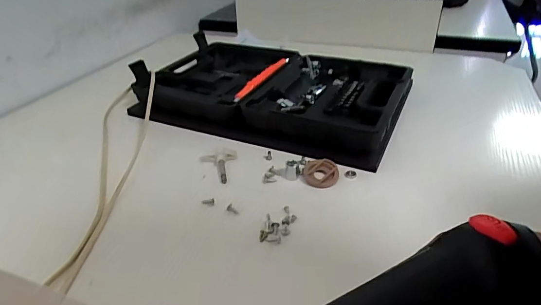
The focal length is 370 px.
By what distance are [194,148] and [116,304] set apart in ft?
0.660

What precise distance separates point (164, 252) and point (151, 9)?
80.3cm

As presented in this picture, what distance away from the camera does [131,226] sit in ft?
1.094

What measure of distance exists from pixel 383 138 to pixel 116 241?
10.70 inches

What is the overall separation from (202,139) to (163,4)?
1.982 ft

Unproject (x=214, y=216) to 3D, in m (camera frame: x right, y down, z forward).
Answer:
(-0.051, 0.058, 0.338)

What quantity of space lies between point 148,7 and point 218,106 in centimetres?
64.2

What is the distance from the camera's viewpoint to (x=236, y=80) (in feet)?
1.824

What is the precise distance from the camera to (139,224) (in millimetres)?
337

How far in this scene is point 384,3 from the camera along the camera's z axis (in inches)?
24.62

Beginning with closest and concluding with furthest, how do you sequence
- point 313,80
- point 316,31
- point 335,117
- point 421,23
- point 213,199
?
point 213,199 < point 335,117 < point 313,80 < point 421,23 < point 316,31

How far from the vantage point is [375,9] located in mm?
616

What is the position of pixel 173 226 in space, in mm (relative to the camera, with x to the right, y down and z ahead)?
(-87, 66, 332)

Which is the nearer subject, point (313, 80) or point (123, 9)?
point (313, 80)

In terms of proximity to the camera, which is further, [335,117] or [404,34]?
[404,34]

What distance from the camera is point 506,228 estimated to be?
0.442 ft

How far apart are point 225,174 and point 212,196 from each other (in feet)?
0.101

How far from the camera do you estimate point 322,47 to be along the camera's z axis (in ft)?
2.549

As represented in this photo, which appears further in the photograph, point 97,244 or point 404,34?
point 404,34

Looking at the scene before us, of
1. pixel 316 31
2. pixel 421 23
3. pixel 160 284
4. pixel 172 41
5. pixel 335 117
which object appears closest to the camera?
pixel 160 284

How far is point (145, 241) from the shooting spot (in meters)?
0.323

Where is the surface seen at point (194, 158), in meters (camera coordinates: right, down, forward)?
(-0.087, 0.006, 0.427)

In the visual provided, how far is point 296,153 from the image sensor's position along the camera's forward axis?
1.359ft
